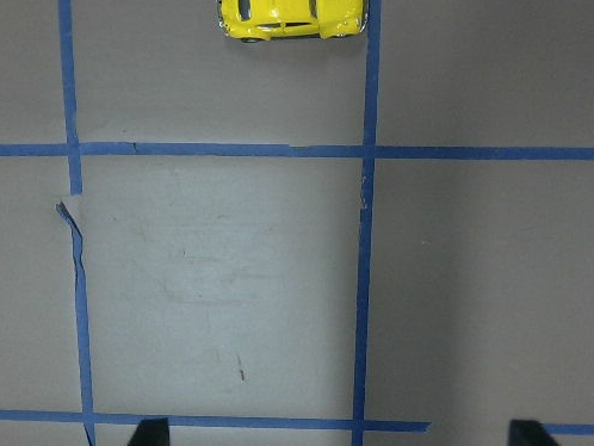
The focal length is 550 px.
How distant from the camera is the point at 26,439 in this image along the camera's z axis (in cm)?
49.9

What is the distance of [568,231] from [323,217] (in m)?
0.202

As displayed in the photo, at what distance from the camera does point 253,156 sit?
45.4 centimetres

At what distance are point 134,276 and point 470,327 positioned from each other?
0.291 meters

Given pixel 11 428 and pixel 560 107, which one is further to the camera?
pixel 11 428

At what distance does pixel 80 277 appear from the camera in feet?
1.551

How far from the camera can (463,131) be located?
1.467 ft

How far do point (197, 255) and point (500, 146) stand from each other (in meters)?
0.265

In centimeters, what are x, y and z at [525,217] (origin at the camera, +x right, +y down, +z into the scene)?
(18.8, -0.4, 45.7)

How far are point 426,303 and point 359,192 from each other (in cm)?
11.1

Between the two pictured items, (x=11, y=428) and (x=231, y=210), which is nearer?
(x=231, y=210)

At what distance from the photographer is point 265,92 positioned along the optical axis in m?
0.446

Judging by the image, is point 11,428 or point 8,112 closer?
point 8,112

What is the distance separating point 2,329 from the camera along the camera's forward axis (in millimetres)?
482

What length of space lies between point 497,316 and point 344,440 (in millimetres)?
174

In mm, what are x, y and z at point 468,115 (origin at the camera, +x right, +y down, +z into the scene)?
(137, -86, 445)

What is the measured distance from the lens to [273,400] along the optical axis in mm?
487

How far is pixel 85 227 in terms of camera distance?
46.6 cm

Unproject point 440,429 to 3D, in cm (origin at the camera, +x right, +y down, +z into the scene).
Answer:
(12.8, 18.4, 48.8)

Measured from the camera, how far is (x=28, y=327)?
481 mm

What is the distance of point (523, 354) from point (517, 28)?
269 millimetres
